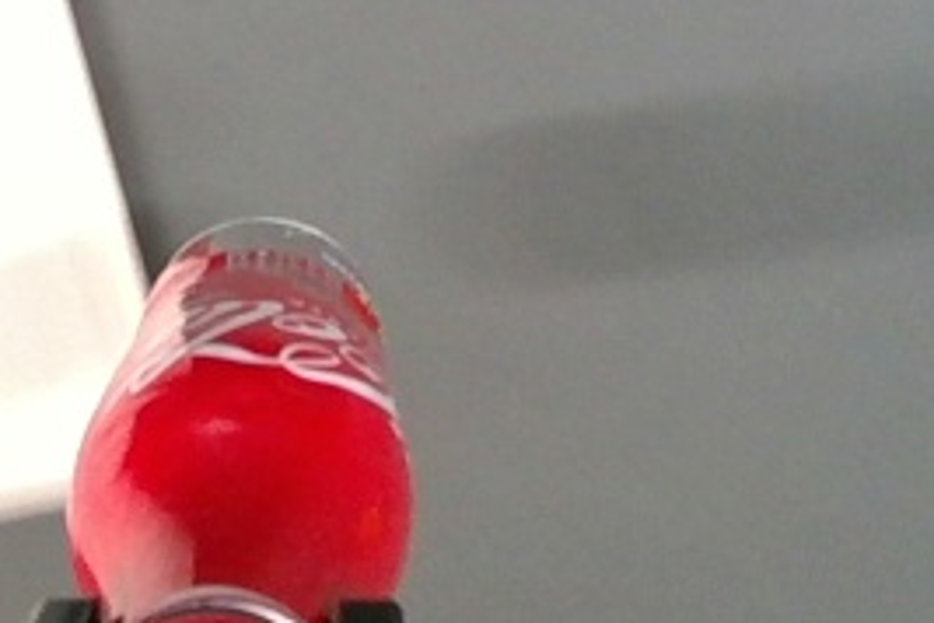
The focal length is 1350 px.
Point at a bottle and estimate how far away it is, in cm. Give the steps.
Pixel: (243, 474)
Edges: (77, 580), (396, 584)
Size in the image = sqrt((396 - 77)**2 + (584 - 580)**2) = 319 px
Physical size ~ 4.3 cm
Depth = focal length * physical size / size in the image = 1350 * 4.3 / 319 = 18.2 cm
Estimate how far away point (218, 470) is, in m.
0.175
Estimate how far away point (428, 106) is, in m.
0.416
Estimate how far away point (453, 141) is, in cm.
42.0
